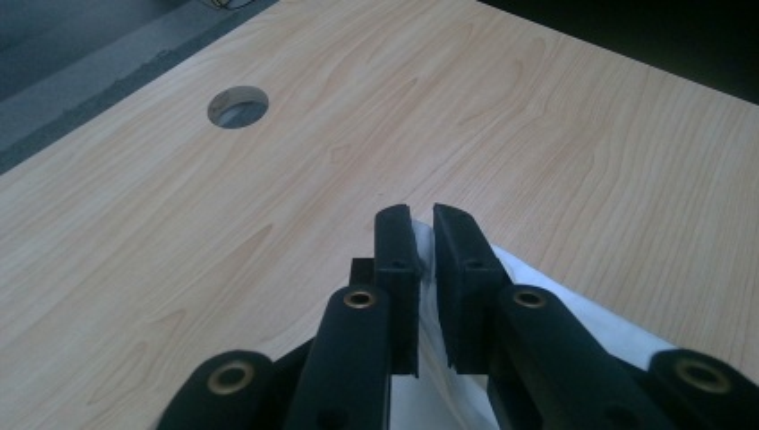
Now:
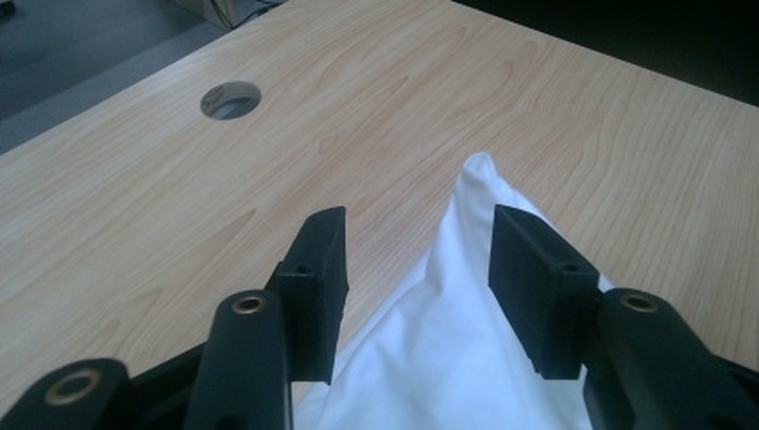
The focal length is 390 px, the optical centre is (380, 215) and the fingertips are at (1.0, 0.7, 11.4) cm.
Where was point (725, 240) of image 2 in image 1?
[733, 249]
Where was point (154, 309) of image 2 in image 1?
[180, 330]
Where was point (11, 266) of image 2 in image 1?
[33, 288]
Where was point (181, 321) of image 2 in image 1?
[207, 342]
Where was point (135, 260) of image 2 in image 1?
[156, 280]
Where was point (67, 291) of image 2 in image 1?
[91, 313]
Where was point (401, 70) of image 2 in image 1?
[410, 72]
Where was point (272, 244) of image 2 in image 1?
[291, 261]
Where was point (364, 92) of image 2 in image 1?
[373, 96]
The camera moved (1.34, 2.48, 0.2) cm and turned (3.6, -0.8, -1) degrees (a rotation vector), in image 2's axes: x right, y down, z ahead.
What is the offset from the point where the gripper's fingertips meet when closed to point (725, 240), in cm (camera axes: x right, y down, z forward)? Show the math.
Match in image 1: (733, 249)
Lens distortion: small
Without the rotation = (733, 249) rotated by (-3.6, 0.8, 1) degrees = (745, 281)
Shift in y = 281 - 240 = 41 px
Pixels from centre = 281 - 215 = 66 px
Depth = (focal length * move down - pixels from centre * move ahead) / shift = (390 * 2.48 - 66 * 0.2) / 41 = (967.2 - 13.2) / 41 = 954 / 41 = 23.3 cm
Right of the camera: about 20.9 cm
Down from the camera: about 1.6 cm
From the fingertips = (right, down, depth) - fingertips = (20.9, 1.6, 23.3) - (1.0, 0.7, 11.4) = (19.9, 0.9, 11.9) cm
Between the fingers? no
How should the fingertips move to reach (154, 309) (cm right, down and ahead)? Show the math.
Match in image 1: (180, 330)
Lens distortion: small
Without the rotation = (180, 330) rotated by (-3.6, 0.8, 1) degrees = (181, 353)
Shift in y = 353 - 309 = 44 px
Pixels from centre = 353 - 215 = 138 px
Depth = (focal length * move down - pixels from centre * move ahead) / shift = (390 * 2.48 - 138 * 0.2) / 44 = (967.2 - 27.6) / 44 = 939.6 / 44 = 21.4 cm
Right of the camera = (x - centre x) * depth / focal length = (154 - 380) * 21.4 / 390 = -12.4 cm
Down from the camera = (y - centre y) * depth / focal length = (309 - 215) * 21.4 / 390 = 5.2 cm
From the fingertips = (right, down, depth) - fingertips = (-12.4, 5.2, 21.4) - (1.0, 0.7, 11.4) = (-13.4, 4.5, 10.0) cm
Between the fingers? no
